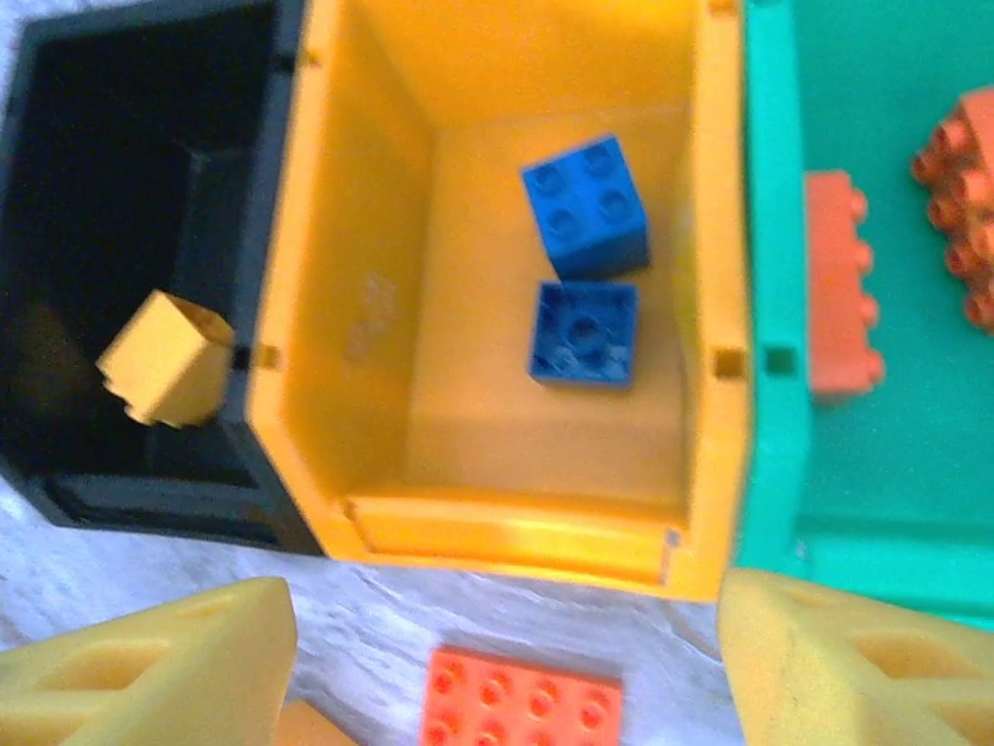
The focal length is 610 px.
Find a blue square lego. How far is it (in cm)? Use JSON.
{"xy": [584, 201], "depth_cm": 18.3}
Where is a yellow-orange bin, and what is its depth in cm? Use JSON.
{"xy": [412, 439], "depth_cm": 22.4}
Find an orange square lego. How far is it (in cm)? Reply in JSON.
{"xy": [485, 700], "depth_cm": 19.4}
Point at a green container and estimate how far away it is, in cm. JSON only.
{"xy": [872, 493], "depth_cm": 18.1}
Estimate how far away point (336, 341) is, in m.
0.178
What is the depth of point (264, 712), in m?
0.084
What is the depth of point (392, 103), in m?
0.208
